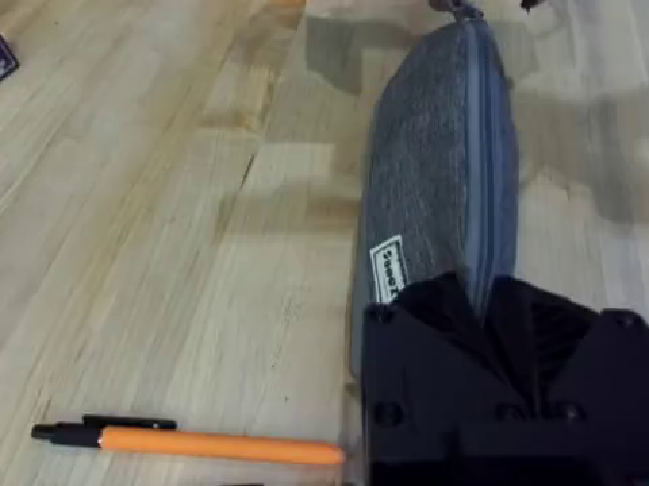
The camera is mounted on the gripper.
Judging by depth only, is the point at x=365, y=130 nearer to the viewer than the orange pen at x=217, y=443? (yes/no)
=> No.
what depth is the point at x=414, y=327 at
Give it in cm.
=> 13.0
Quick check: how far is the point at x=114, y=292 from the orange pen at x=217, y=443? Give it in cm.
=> 10.7
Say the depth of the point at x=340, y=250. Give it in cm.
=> 29.4
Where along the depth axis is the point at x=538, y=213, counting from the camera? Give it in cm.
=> 30.5
